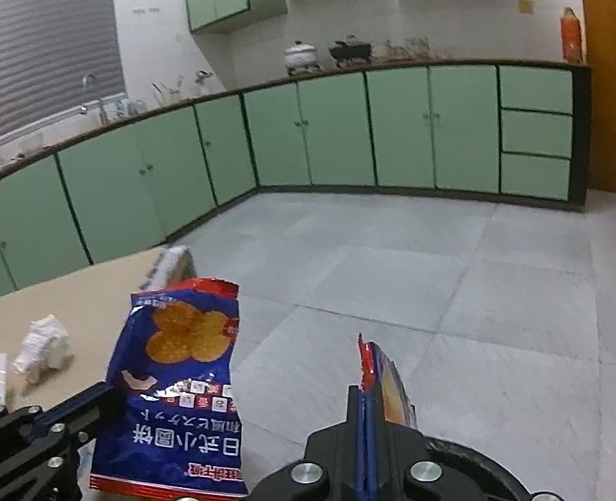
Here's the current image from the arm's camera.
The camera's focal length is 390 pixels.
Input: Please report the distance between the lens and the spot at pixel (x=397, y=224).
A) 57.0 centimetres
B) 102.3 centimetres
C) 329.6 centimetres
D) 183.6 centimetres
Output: D
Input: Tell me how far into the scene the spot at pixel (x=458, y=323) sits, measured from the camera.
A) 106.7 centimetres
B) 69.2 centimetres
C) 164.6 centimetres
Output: A
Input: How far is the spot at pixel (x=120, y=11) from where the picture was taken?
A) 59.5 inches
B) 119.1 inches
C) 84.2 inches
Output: C
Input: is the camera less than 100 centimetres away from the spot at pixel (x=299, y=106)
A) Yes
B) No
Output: B
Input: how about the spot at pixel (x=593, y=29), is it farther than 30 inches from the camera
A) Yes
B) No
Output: A
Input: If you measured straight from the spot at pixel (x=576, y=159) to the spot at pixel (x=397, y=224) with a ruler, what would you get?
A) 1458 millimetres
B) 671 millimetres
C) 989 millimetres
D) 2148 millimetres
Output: C
